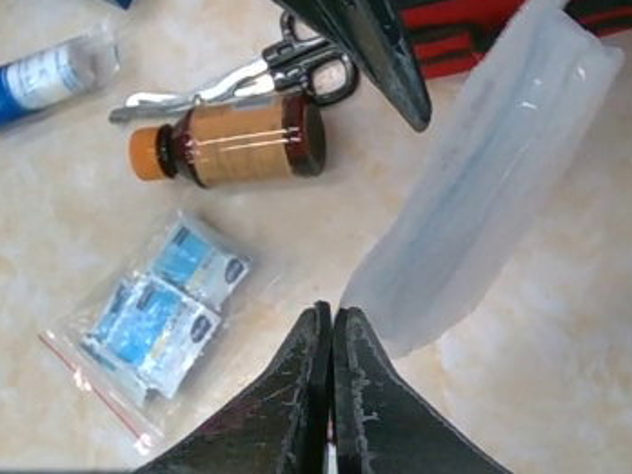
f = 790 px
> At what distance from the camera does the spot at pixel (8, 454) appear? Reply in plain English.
The camera is separated from the spot at pixel (8, 454) by 17.6 inches.
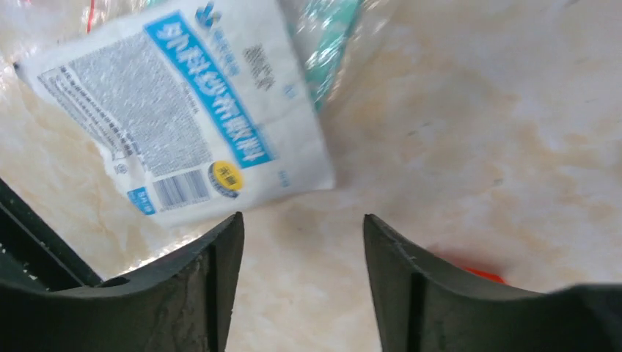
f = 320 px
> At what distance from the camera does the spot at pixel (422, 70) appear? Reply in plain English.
The camera is separated from the spot at pixel (422, 70) by 5.7 inches.
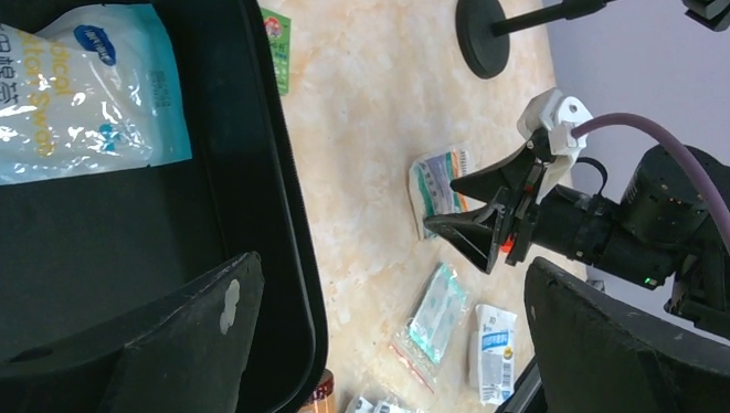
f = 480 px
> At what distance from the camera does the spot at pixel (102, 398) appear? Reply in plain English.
The camera is separated from the spot at pixel (102, 398) by 2.8 inches.
